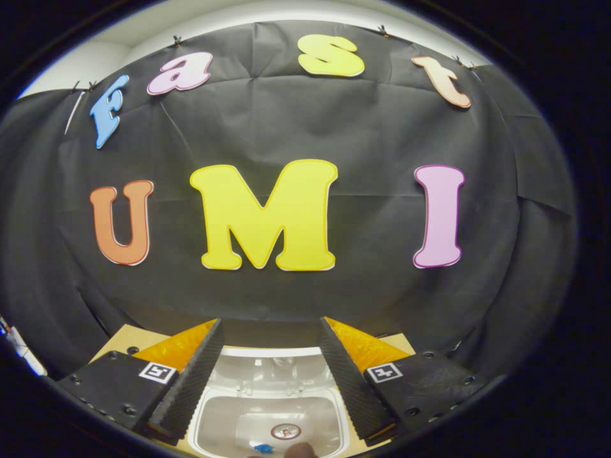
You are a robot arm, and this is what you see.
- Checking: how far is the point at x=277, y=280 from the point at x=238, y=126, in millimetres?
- 448 millimetres.
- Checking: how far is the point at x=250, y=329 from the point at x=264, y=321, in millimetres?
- 60 millimetres.
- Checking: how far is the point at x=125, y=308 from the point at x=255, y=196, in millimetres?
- 695 millimetres.
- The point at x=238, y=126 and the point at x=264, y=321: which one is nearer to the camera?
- The point at x=238, y=126.
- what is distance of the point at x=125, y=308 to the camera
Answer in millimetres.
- 475 millimetres.
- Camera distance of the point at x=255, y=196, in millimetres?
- 453 millimetres.
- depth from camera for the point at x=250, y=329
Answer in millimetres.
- 518 millimetres.
